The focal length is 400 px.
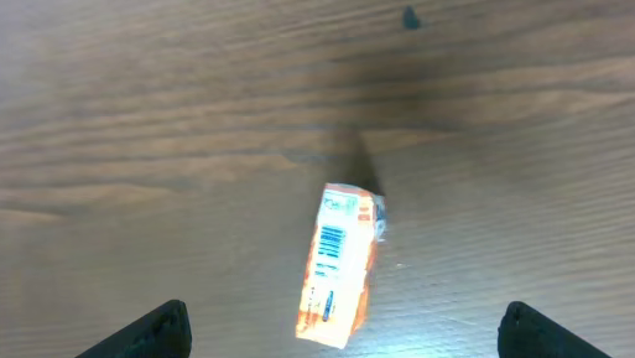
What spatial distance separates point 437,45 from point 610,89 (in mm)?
98

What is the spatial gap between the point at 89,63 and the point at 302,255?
0.20 meters

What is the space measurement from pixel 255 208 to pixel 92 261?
120mm

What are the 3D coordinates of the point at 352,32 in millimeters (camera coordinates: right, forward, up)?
(22, 248, 90)

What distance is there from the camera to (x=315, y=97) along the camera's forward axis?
24.9cm

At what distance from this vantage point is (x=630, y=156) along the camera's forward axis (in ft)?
0.67

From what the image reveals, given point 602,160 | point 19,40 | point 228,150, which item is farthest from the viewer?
point 19,40

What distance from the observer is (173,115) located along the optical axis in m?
0.27

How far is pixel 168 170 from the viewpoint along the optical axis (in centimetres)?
26.8

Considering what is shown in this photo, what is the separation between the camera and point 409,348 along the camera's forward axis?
223 mm

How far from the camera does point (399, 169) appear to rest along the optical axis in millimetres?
233

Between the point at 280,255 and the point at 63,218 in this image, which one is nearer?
the point at 280,255

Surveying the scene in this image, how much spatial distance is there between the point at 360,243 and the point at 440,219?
7.0cm

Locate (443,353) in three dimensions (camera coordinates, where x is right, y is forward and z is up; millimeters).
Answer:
(70, 218, -97)

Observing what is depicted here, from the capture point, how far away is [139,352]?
0.08 m

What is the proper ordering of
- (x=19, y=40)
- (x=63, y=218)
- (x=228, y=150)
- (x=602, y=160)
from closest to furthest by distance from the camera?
(x=602, y=160)
(x=228, y=150)
(x=63, y=218)
(x=19, y=40)

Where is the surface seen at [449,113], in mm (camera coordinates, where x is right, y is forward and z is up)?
(77, 229, 38)

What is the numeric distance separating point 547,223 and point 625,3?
13.1cm

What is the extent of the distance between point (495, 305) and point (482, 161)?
0.262 feet

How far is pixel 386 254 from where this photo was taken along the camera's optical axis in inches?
9.07

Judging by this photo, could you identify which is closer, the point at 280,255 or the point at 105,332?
the point at 280,255

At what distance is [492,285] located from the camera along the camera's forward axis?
0.21 meters

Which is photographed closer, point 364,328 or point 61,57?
point 364,328
